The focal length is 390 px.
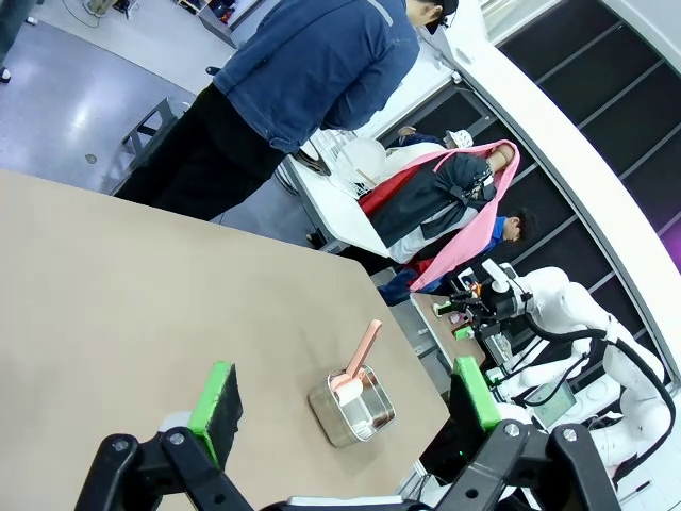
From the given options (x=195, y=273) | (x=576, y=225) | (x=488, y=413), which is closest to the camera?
(x=488, y=413)

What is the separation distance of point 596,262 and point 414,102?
3.061 meters

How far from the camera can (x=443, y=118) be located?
471.3 cm

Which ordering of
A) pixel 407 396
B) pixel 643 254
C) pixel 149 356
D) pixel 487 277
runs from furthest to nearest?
1. pixel 643 254
2. pixel 407 396
3. pixel 487 277
4. pixel 149 356

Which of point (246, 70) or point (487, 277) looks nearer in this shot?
point (487, 277)

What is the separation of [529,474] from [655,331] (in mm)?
4445

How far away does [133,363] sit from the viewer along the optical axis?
38.6 centimetres

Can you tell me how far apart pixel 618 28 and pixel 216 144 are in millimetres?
5037

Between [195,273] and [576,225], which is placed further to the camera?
[576,225]

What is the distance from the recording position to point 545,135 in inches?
148.34

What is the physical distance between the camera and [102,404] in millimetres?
322

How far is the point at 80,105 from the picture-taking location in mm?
1756

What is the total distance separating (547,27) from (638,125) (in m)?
1.688

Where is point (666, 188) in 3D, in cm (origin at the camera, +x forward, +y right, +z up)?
(299.9, 347.5, 76.9)

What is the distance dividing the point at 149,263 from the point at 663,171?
460.3 cm

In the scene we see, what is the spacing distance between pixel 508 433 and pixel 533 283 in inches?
33.47

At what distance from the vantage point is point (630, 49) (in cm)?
313.9

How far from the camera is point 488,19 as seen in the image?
4.065 metres

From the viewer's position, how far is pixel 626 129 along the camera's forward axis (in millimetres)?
3239

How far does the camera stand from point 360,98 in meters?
1.026

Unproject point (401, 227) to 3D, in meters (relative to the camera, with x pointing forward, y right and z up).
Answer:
(2.065, 0.334, 0.184)

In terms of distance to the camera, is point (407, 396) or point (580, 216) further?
point (580, 216)

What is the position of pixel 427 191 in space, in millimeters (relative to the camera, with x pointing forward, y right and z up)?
(1992, 463, 372)
